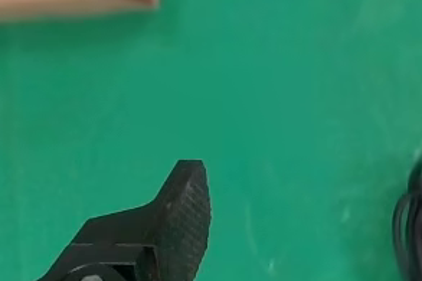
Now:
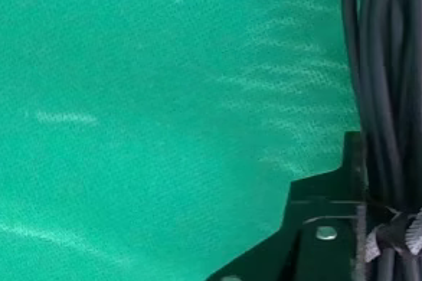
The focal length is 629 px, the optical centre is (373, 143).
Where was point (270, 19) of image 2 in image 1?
[320, 271]
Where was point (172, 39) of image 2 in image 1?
out of view
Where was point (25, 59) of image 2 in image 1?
out of view
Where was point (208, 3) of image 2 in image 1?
[285, 273]
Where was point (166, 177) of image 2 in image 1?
out of view
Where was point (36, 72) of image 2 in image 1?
out of view
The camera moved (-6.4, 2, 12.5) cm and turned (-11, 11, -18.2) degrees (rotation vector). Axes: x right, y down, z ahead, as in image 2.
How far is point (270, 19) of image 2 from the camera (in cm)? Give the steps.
Same point in image 1: (320, 271)
Lens distortion: small
With the camera's turn undone = (320, 271) rotated by (11, -11, 18.2) degrees = (179, 110)
Shift in x = 179 - 270 = -91 px
Pixels from centre = 179 - 373 = -194 px
Depth = (focal length * move right - pixels from centre * move ahead) / shift = (629 * (-6.4) - (-194) * 12.5) / (-91) = (-4025.6 - (-2425)) / (-91) = -1600.6 / (-91) = 17.6 cm
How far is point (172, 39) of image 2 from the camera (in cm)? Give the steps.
Same point in image 1: out of view, so can't triangulate
Estimated depth ≈ 18.0 cm
